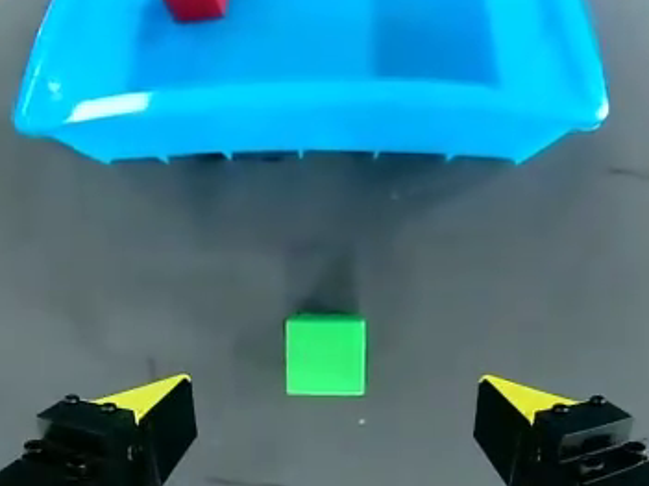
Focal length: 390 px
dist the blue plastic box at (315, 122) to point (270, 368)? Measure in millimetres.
Roughly 108 mm.
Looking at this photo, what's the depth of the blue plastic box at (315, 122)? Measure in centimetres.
Roughly 14.0 cm.
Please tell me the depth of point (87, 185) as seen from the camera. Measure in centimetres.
Roughly 18.4 cm.
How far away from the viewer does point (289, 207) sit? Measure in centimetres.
Roughly 17.8 cm.
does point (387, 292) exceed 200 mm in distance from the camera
No.
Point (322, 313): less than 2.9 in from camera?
No.
